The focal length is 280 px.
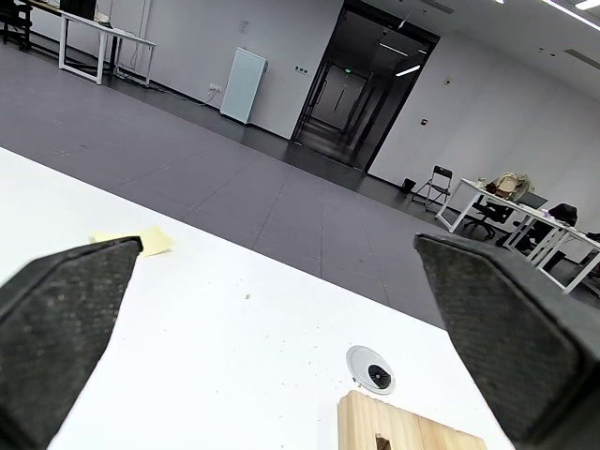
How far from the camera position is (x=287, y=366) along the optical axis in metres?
0.29

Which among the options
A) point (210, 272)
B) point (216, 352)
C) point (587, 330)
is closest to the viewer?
point (587, 330)

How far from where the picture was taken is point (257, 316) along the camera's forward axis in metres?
0.34

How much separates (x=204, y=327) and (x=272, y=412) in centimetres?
10.6

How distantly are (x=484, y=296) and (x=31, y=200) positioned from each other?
1.599 ft

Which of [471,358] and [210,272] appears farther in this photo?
[210,272]

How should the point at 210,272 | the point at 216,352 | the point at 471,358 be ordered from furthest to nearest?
1. the point at 210,272
2. the point at 216,352
3. the point at 471,358

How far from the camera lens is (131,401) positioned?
0.21 metres

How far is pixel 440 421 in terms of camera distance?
30.7cm

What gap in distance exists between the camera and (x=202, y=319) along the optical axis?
301 millimetres

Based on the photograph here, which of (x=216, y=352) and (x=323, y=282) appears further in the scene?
(x=323, y=282)

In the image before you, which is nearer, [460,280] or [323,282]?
[460,280]

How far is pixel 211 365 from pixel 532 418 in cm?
25.3

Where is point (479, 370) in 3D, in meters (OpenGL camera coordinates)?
(0.045, -0.033, -0.070)

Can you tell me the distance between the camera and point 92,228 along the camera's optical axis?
0.36 metres

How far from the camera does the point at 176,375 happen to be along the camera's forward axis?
240mm

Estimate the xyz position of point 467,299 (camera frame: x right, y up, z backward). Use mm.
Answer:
(44, -17, -73)

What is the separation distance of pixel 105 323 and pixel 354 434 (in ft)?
0.75

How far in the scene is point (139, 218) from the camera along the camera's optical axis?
16.30 inches

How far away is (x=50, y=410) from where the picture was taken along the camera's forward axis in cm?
6.0

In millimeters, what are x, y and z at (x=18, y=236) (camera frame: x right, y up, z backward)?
(-298, -2, -303)

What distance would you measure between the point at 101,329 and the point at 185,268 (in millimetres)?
297

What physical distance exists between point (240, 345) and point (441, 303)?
0.25m
